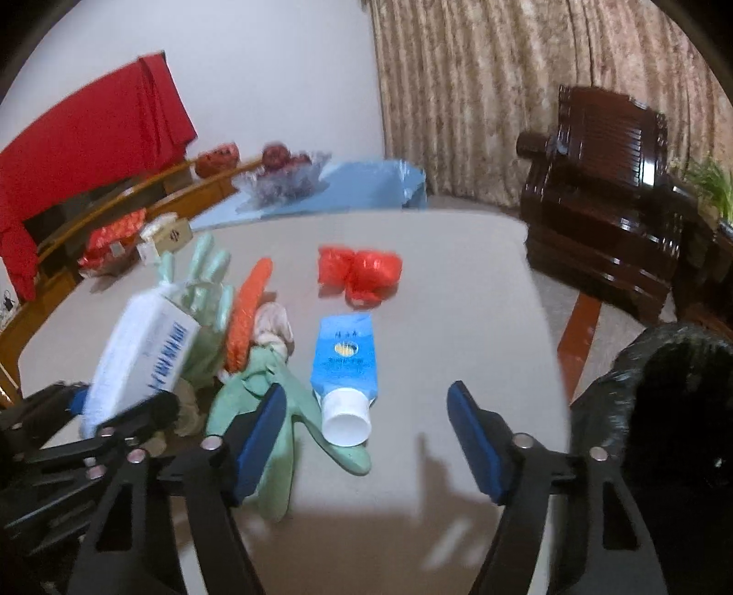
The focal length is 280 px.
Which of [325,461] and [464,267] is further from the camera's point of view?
[464,267]

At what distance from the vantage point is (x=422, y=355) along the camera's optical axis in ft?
0.704

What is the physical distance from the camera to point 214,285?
198 millimetres

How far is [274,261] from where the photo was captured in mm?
378

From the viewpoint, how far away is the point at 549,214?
94.0 cm

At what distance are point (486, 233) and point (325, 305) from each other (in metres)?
0.255

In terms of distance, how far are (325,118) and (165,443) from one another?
2.228 m

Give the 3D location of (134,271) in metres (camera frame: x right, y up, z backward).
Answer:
(-0.557, 0.097, -0.498)

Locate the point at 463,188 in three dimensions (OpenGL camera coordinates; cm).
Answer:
(77.2, 98.8, -200.7)

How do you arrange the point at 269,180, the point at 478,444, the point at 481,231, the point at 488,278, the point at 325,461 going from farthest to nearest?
the point at 269,180 > the point at 481,231 > the point at 488,278 > the point at 325,461 > the point at 478,444

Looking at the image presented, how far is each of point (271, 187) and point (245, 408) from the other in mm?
549

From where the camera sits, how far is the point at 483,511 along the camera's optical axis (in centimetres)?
11.6

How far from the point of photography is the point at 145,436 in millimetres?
91

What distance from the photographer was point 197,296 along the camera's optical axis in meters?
0.186

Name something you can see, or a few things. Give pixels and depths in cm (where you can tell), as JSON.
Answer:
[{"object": "black-lined trash bin", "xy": [669, 408]}, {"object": "dark wooden armchair", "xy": [609, 220]}, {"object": "orange net sleeve", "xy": [248, 311]}, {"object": "beige table", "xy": [458, 321], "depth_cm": 23.9}, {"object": "crumpled red bag", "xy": [362, 270], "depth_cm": 26.0}, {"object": "white cap", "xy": [347, 418], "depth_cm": 14.0}]

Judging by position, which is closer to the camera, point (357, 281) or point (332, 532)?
point (332, 532)

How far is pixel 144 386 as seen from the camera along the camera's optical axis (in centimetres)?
10.5

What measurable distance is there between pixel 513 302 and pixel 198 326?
0.262 metres
